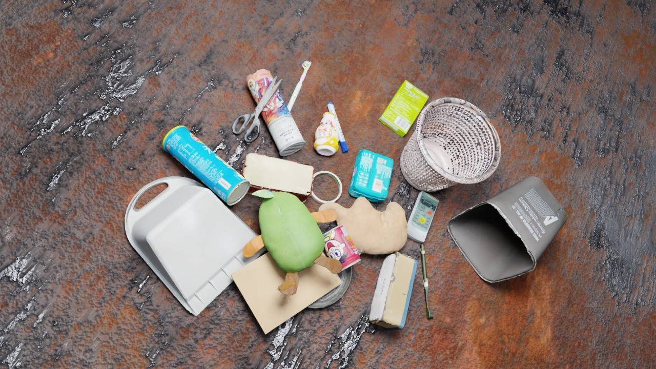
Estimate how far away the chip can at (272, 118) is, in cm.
117.8
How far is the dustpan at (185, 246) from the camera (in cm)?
104.7
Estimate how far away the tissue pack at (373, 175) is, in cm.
121.1
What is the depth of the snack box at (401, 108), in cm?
132.9
